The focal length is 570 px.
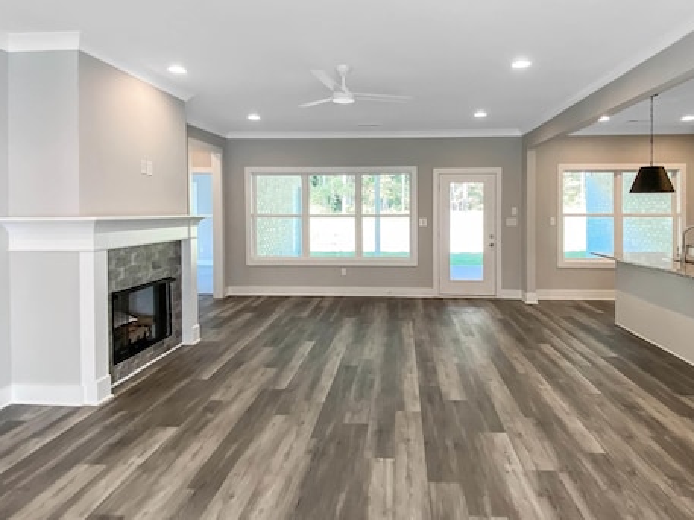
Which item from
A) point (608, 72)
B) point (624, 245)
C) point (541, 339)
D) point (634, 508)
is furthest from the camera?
point (624, 245)

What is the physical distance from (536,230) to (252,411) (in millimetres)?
6091

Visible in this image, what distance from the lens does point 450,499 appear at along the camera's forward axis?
2544mm

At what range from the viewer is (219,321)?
702 cm

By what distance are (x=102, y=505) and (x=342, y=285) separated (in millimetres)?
6608

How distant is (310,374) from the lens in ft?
15.2

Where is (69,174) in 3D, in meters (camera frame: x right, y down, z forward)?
(-1.91, -0.59, 4.00)

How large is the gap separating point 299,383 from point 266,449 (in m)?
1.24

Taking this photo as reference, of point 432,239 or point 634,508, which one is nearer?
point 634,508

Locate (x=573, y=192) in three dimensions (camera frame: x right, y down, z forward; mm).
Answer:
(3470, -1033, 8560)

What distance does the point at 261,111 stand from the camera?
695cm

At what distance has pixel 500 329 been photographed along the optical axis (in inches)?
249

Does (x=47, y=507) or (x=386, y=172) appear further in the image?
(x=386, y=172)

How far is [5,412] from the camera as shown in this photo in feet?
12.6

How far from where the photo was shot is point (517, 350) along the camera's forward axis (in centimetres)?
533

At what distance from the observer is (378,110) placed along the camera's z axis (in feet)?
22.2

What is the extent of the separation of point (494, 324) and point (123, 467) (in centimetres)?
465

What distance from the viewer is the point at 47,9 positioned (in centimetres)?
350

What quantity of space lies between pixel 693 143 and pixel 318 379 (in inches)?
277

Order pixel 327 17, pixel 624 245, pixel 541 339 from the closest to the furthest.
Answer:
pixel 327 17
pixel 541 339
pixel 624 245

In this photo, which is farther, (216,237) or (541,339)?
(216,237)

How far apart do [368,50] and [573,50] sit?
5.08 ft

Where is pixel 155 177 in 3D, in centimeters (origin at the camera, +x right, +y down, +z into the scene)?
(-171, -74, 517)
